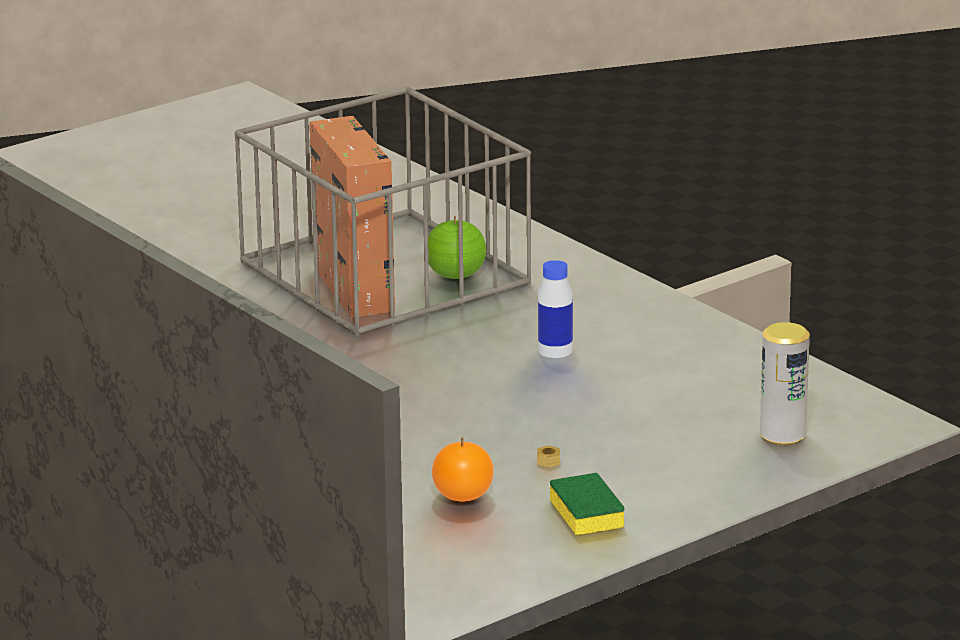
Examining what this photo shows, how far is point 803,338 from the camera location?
3677mm

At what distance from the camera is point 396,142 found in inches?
268.53

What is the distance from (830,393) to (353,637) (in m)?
0.787

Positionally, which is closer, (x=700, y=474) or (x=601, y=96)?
(x=700, y=474)

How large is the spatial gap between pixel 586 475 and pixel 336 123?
708mm

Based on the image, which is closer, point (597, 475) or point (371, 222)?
point (597, 475)

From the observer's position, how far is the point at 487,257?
4201 mm

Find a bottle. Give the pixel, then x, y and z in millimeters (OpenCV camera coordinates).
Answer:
(555,311), at (91, -10, 3916)

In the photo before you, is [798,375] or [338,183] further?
[338,183]

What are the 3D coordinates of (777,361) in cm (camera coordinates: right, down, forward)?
(33.7, 4.7, 368.1)

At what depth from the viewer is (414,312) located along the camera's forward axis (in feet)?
13.270

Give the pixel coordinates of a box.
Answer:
[356,177]

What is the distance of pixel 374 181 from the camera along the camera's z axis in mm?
3985

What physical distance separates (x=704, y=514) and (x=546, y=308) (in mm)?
441

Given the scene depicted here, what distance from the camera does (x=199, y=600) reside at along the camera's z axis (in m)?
3.577

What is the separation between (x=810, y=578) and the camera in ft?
16.837

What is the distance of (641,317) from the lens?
13.269ft

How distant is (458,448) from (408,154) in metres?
0.804

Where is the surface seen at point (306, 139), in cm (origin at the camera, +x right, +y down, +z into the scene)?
(-22.4, -23.3, 420.2)
